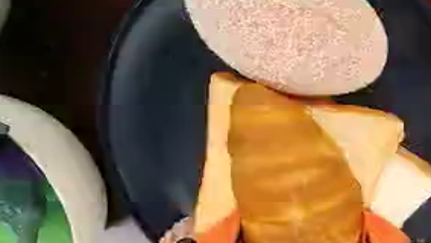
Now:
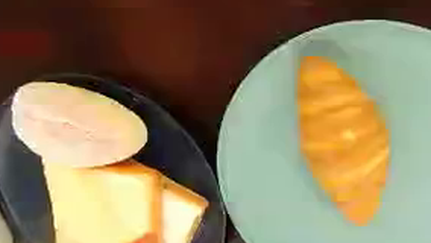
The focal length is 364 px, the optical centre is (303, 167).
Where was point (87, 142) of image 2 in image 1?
[332, 49]
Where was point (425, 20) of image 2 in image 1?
out of view
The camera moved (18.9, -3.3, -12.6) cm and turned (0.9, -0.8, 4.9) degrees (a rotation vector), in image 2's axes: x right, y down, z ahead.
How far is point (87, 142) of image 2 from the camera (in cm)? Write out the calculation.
Same point in image 1: (332, 49)
Lens distortion: small
Corrected for the turn = (332, 49) rotated by (-0.9, 0.8, -4.9) degrees = (327, 53)
Shift in x = 327 − 87 = 240 px
Pixels from centre = 327 − 303 = 24 px
Depth = (focal length × move right − pixels from centre × move ahead) ÷ shift = (364 × 18.9 − 24 × (-12.6)) ÷ 240 = (6879.6 − (-302.4)) ÷ 240 = 7182 ÷ 240 = 29.9 cm
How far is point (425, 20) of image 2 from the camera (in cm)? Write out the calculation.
Same point in image 1: out of view, so can't triangulate
Estimated depth ≈ 26.8 cm
